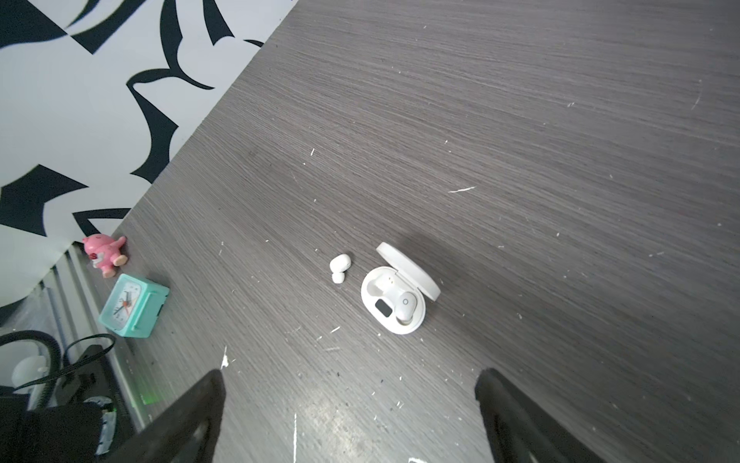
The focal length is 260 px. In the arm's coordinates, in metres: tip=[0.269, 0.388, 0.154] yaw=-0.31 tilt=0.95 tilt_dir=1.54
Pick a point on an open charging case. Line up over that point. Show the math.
Open charging case: pixel (394, 328)
Where the gripper would land: (412, 370)
Gap right in the picture ≈ -0.009 m
Gap up in the picture ≈ 0.030 m
Picture right, in the arm's axes = (cos(yaw), sin(yaw)) = (cos(-0.31), sin(-0.31)) = (0.952, -0.305)
Picture up, in the arm's axes = (-sin(yaw), cos(yaw)) = (0.305, 0.952)
Move = gap right × picture right + gap up × picture up = -0.009 × (0.952, -0.305) + 0.030 × (0.305, 0.952) = (0.001, 0.031) m
Goal = tip + move = (0.269, 0.388) + (0.001, 0.031) = (0.270, 0.419) m
Length of the move = √(0.001² + 0.031²) = 0.031 m
Lined up to begin with (within 0.02 m)? 0.031 ≥ 0.02, so no
